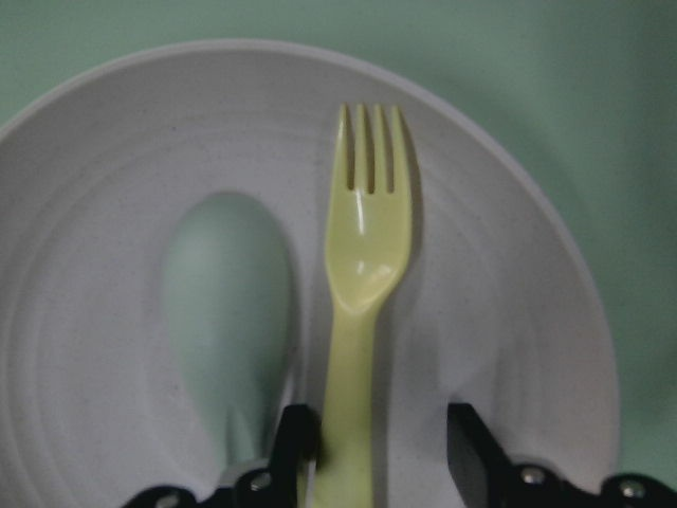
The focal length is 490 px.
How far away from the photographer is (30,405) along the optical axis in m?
0.161

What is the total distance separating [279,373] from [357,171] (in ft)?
0.218

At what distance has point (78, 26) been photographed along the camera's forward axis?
0.510ft

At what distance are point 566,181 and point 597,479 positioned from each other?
0.088 meters

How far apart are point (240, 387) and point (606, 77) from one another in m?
0.140

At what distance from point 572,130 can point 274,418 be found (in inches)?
4.89

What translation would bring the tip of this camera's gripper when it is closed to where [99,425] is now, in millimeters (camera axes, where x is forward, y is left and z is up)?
(2, 92, 1)

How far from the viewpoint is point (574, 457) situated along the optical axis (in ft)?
0.467

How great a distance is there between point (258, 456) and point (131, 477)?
4.7 cm

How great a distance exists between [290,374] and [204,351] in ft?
0.090

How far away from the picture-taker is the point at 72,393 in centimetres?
16.1

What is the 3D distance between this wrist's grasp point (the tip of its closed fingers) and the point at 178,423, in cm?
6.5

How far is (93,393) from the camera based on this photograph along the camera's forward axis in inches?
6.35

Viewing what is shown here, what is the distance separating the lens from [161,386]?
161 mm

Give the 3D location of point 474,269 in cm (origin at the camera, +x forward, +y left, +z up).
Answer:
(14.5, -4.0, -0.4)

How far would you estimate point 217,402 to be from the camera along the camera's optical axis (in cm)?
15.1

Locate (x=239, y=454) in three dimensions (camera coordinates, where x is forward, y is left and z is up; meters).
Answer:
(0.153, 0.031, -0.062)

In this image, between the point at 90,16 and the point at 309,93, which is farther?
the point at 90,16

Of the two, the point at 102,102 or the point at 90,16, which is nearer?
the point at 102,102

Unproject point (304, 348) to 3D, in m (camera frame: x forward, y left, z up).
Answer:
(0.154, 0.011, -0.029)

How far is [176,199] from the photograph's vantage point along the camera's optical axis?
0.150 metres

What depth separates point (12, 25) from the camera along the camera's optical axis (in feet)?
0.519

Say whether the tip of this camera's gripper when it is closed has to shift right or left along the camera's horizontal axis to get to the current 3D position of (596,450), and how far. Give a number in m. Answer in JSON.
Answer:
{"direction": "right", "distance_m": 0.062}
